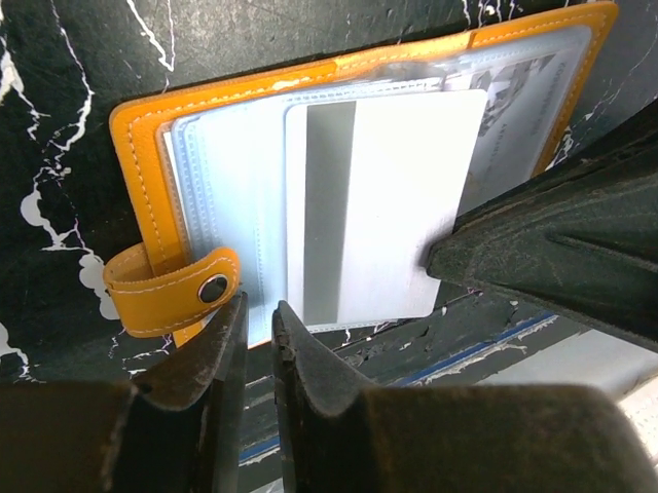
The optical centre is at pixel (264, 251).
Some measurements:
Q: from the fingertips to the white credit card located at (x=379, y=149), what's the x, y, z offset in m? axes are x forward, y right, z down.
A: -0.026, 0.034, -0.046
